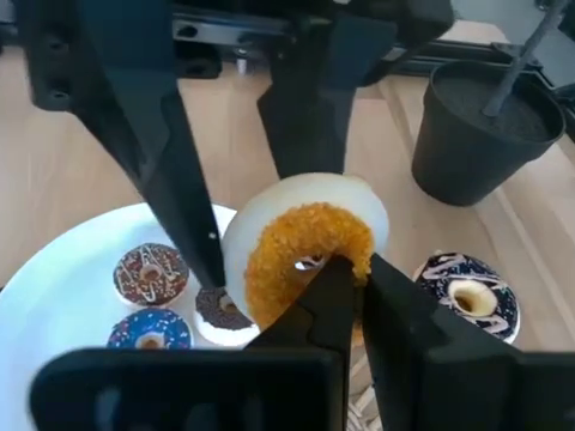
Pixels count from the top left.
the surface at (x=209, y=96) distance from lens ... 0.441 metres
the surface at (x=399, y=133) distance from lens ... 0.439 metres
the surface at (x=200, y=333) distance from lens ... 0.255 metres
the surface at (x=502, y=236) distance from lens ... 0.358 metres
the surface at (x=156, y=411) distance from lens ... 0.037 metres
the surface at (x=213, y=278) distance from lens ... 0.115 metres
